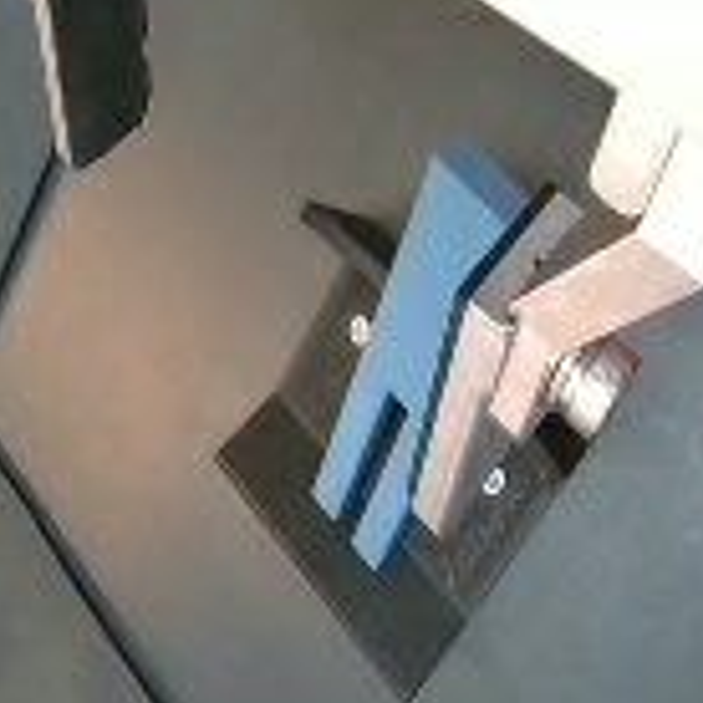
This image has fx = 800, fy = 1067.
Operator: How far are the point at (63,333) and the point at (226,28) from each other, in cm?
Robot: About 15.8 centimetres
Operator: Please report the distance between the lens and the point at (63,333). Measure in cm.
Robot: About 44.2 centimetres
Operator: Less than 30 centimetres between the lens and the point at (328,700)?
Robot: No
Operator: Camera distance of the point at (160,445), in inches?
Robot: About 16.5 inches
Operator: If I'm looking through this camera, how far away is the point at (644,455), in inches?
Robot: About 13.3 inches
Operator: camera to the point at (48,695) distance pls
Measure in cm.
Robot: About 40.6 centimetres
